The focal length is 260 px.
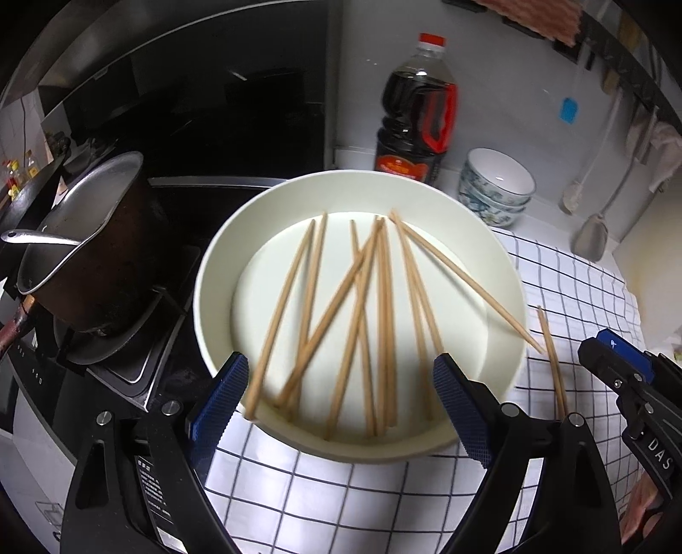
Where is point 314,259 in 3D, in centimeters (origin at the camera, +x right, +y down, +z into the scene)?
(-2.8, -2.7, 27.3)

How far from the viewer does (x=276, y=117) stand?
304 mm

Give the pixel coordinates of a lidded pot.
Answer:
[94, 239]

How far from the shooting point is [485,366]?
0.214 metres

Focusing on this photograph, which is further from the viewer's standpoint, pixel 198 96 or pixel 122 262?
pixel 198 96

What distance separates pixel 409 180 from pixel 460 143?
0.181 metres

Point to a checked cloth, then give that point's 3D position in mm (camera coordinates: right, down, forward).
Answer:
(341,490), at (0, 171, 169)

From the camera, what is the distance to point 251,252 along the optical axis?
0.887 ft

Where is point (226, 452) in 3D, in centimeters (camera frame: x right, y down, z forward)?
(-9.7, 14.2, 17.4)

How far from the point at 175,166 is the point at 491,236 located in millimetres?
526

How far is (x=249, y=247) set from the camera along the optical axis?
0.869 ft

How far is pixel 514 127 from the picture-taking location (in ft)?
0.986

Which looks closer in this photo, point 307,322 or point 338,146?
point 307,322

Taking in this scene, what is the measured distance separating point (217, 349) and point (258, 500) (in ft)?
0.444

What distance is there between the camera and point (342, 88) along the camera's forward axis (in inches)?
12.84

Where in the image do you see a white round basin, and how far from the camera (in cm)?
(264, 200), 25.7 cm

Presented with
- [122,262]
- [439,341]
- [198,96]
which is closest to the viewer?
[122,262]

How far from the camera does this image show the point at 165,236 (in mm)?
226

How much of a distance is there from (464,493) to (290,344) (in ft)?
0.719

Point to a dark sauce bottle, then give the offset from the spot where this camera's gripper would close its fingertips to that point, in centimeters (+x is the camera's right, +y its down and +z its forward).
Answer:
(414, 111), offset (8.8, -24.3, 12.5)

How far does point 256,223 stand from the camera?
26.1cm
